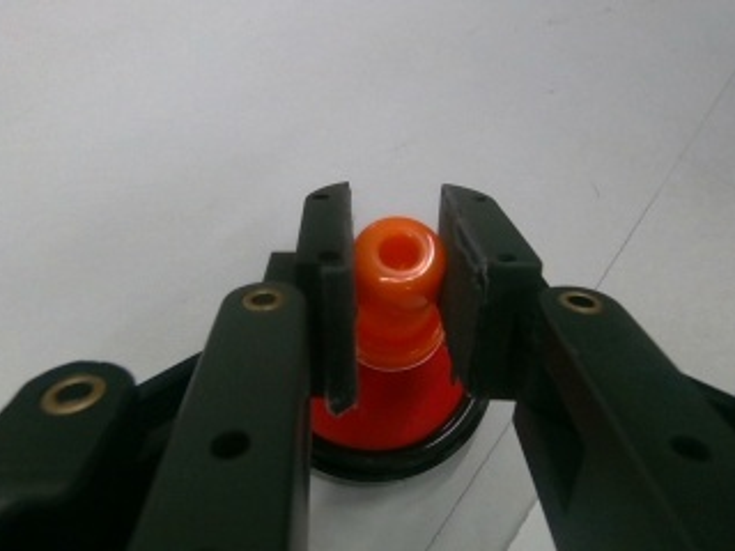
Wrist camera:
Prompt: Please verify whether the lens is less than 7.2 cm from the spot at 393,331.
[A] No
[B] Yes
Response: A

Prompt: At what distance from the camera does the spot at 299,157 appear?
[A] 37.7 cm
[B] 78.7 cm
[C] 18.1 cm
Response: C

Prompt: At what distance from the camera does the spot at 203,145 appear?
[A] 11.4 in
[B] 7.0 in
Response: B

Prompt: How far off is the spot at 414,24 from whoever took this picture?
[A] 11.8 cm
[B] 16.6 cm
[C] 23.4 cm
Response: C

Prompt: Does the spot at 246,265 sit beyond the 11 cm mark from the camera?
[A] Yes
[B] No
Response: A

